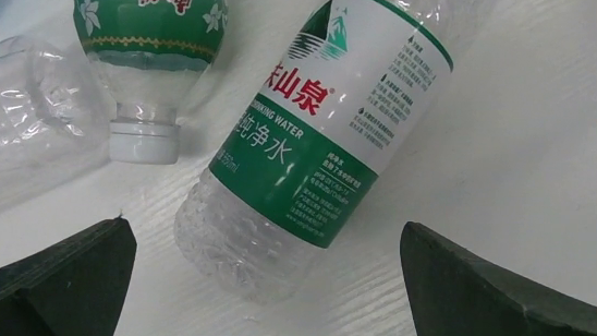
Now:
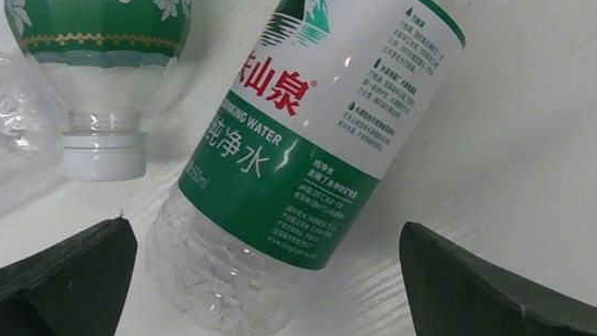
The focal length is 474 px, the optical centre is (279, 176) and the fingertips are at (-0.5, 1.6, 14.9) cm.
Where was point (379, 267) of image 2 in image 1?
[372, 257]
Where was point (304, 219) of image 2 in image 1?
[316, 201]
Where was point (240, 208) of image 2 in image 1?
[264, 189]
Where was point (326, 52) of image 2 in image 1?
[343, 66]
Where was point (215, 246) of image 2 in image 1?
[241, 219]
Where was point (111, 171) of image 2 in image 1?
[151, 155]
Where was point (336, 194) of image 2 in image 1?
[343, 182]
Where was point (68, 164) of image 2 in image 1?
[113, 146]
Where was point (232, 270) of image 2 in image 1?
[254, 240]
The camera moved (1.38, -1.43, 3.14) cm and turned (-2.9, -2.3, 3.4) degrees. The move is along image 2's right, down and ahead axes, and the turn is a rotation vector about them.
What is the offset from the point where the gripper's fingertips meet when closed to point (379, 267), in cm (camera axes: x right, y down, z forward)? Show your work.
In image 1: (372, 257)
Lens distortion: small
Corrected for the turn = (372, 257) rotated by (2.9, 2.3, -3.4) degrees = (395, 227)
Parallax in y = 227 - 267 = -40 px
Pixels from centre = 227 - 176 = 51 px
Depth = (focal length * move down - pixels from centre * move ahead) / parallax = (474 * (-1.43) - 51 * 3.14) / (-40) = (-677.82 - 160.14) / (-40) = -837.96 / (-40) = 20.9 cm
Right of the camera = (x - centre x) * depth / focal length = (379 - 279) * 20.9 / 474 = 4.4 cm
Down from the camera = (y - centre y) * depth / focal length = (267 - 176) * 20.9 / 474 = 4.0 cm
From the fingertips = (right, down, depth) - fingertips = (4.4, 4.0, 20.9) - (-0.5, 1.6, 14.9) = (4.9, 2.4, 6.0) cm
Between the fingers? no
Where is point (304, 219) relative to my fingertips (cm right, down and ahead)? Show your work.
In image 1: (316, 201)
Lens distortion: small
Corrected for the turn = (316, 201) rotated by (2.9, 2.3, -3.4) degrees = (336, 174)
Parallax in y = 174 - 219 = -45 px
Pixels from centre = 174 - 176 = -2 px
Depth = (focal length * move down - pixels from centre * move ahead) / parallax = (474 * (-1.43) - (-2) * 3.14) / (-45) = (-677.82 - (-6.28)) / (-45) = -671.54 / (-45) = 14.9 cm
Right of the camera = (x - centre x) * depth / focal length = (304 - 279) * 14.9 / 474 = 0.8 cm
Down from the camera = (y - centre y) * depth / focal length = (219 - 176) * 14.9 / 474 = 1.4 cm
From the fingertips = (right, down, depth) - fingertips = (0.8, 1.4, 14.9) - (-0.5, 1.6, 14.9) = (1.3, -0.2, 0.0) cm
Between the fingers? yes
